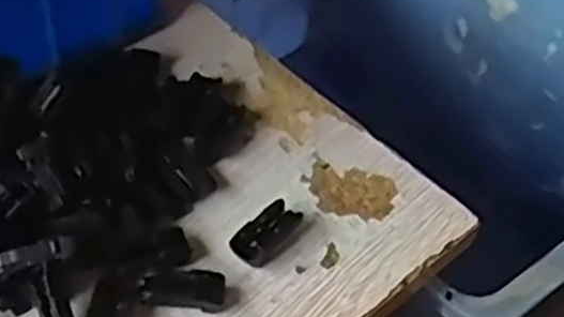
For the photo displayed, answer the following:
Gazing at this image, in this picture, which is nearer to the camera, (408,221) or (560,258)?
(408,221)

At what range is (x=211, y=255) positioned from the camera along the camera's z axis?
46.8 centimetres

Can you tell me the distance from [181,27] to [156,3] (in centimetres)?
2.5

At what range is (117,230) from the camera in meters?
0.46

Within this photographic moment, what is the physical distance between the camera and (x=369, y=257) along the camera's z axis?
1.566 feet

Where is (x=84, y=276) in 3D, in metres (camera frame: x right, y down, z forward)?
(-0.109, 0.065, 0.439)

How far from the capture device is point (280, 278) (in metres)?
0.46

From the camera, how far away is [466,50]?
893 mm

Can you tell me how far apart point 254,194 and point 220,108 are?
0.222 ft

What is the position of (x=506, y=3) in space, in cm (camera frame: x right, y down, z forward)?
(22.4, -15.2, 82.4)

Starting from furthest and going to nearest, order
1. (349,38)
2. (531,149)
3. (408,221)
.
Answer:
1. (349,38)
2. (531,149)
3. (408,221)

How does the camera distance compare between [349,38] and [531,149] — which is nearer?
[531,149]

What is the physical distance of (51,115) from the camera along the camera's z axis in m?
0.48

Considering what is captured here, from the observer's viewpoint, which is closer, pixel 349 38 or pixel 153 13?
pixel 153 13

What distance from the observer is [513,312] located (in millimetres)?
501

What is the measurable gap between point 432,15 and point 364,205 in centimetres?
45.8

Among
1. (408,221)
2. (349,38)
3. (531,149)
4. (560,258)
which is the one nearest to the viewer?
(408,221)

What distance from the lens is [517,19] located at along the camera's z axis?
2.704 feet

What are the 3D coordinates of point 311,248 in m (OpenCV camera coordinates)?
(0.018, 0.054, 0.476)

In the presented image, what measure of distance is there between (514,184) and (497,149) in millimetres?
45

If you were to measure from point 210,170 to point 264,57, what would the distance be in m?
0.11

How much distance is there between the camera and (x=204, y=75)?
1.870 feet
